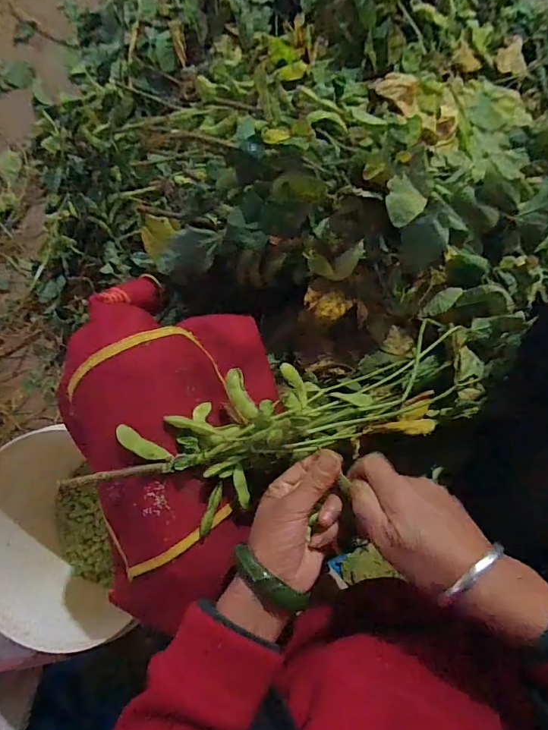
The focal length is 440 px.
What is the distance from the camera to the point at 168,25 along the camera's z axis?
754 mm

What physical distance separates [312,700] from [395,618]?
9.8cm

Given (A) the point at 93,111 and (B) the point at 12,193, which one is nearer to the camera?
(A) the point at 93,111

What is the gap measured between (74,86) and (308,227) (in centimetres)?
74.0

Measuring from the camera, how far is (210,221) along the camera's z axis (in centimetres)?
47.4

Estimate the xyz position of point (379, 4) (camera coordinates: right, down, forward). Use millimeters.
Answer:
(132, -447, 653)

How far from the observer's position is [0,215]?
900 mm

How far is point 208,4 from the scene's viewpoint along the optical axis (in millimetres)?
704

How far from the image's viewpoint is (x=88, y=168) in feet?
2.565

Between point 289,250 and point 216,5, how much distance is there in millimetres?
431

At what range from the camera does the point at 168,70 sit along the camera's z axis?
0.752 meters

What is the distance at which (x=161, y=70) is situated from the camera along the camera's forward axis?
2.482 ft

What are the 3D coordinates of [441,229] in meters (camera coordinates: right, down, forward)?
(0.154, -0.117, 0.439)

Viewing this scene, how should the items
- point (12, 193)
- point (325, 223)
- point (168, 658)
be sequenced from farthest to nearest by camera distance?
point (12, 193) → point (325, 223) → point (168, 658)

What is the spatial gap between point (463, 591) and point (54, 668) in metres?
0.793

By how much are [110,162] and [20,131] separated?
0.318 meters

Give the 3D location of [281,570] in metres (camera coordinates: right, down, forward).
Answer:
(0.005, 0.153, 0.301)

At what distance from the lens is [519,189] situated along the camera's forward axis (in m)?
0.493

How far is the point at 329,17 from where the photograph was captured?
2.218ft

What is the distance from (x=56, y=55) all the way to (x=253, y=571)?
3.468 feet

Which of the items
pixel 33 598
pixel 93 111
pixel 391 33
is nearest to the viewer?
pixel 33 598
